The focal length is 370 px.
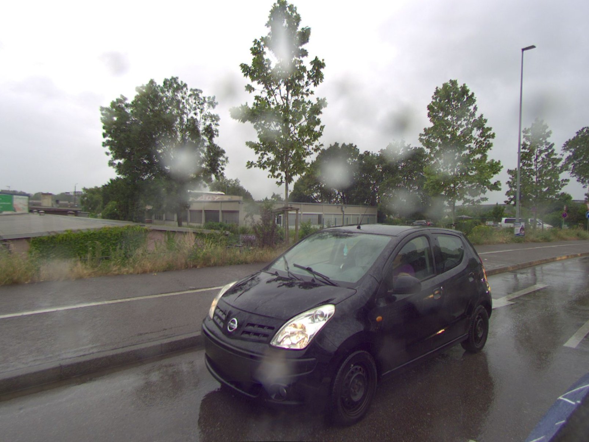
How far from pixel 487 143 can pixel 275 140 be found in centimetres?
1392

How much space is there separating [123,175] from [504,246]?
30239mm

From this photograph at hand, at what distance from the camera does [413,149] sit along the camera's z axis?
64.8 m

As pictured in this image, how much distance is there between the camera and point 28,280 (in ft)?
21.6

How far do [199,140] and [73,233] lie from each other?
24.0 meters

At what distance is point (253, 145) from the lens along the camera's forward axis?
13493mm

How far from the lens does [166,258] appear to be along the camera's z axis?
28.4 ft

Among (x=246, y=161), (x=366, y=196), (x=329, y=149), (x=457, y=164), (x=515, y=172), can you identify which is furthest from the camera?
(x=329, y=149)

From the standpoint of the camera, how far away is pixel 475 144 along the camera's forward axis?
2108 centimetres

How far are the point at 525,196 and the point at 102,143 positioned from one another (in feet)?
115

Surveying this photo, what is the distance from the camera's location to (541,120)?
27835 mm

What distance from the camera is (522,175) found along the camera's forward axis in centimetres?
2431

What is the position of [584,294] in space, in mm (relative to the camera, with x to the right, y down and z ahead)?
(5987, 1469, 7889)

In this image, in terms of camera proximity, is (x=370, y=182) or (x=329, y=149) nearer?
(x=370, y=182)

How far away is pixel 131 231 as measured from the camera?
1877 centimetres

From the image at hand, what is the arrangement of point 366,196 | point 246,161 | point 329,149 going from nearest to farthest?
point 246,161 → point 366,196 → point 329,149

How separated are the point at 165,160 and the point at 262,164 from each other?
23831 mm

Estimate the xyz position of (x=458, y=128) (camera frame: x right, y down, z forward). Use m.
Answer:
(9.14, -4.96, 20.85)

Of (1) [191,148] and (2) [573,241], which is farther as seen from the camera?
(1) [191,148]

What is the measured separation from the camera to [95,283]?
6.60m

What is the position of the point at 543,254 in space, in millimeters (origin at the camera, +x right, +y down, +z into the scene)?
(10374, 1357, 15818)

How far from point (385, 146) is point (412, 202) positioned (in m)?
12.3
